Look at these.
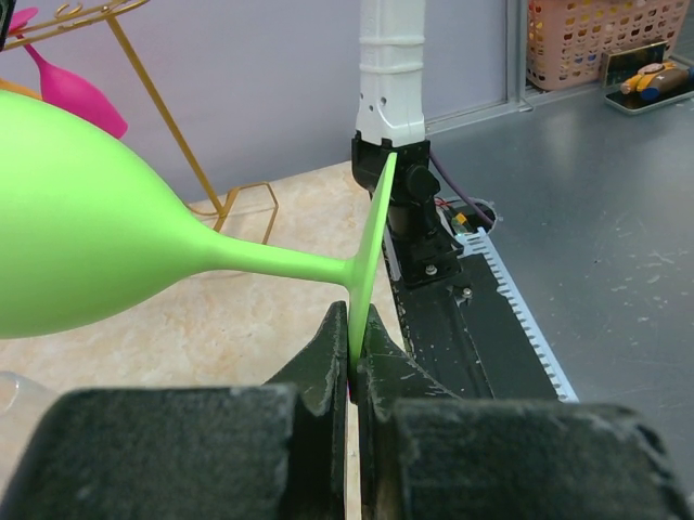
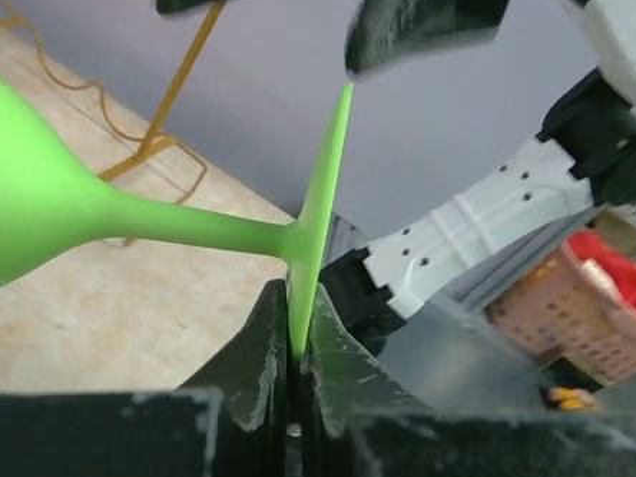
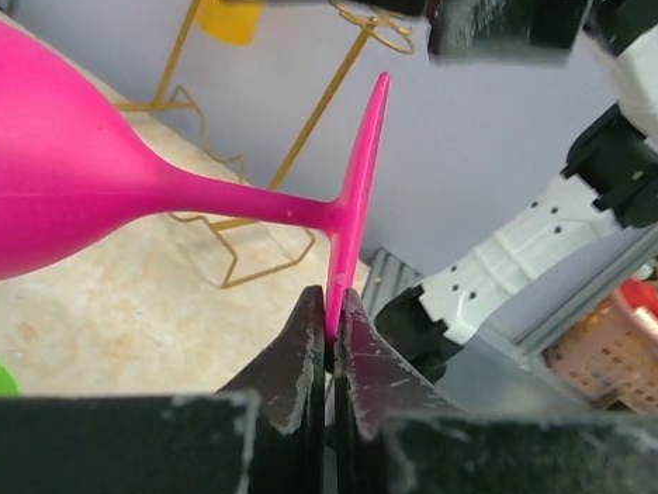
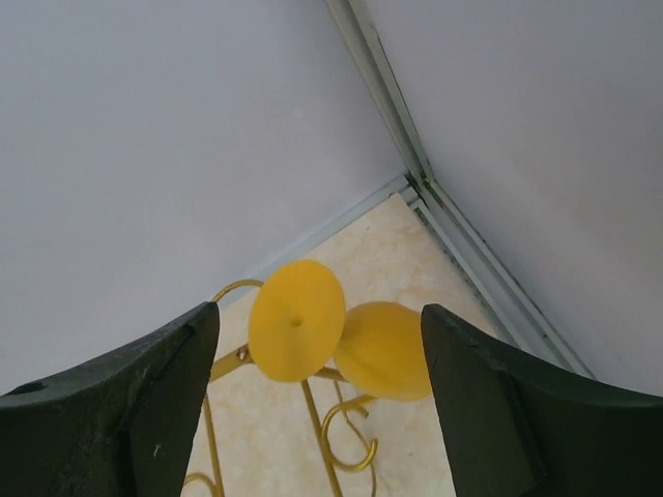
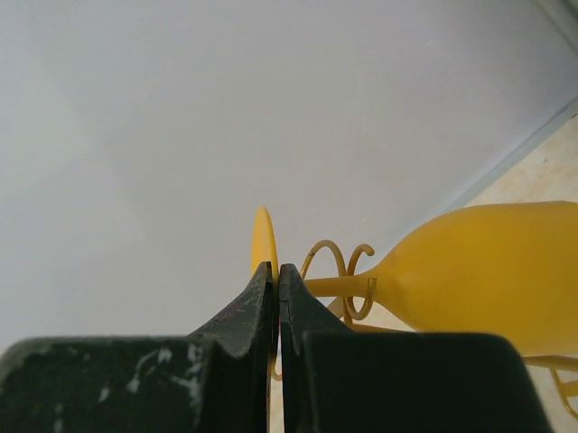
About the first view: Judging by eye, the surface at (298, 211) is 684 millimetres from the camera.
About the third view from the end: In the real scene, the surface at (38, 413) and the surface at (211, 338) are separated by 571 millimetres, point to point.
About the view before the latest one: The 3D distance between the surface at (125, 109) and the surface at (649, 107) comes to 451 millimetres.
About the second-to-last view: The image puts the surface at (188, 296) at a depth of 727 millimetres.
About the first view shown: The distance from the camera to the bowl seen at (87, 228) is 110 millimetres.
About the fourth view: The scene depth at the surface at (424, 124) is 519 millimetres.
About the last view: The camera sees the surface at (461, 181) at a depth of 561 millimetres.
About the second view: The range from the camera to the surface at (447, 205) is 500 millimetres.
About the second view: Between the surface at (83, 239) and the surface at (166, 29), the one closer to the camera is the surface at (83, 239).
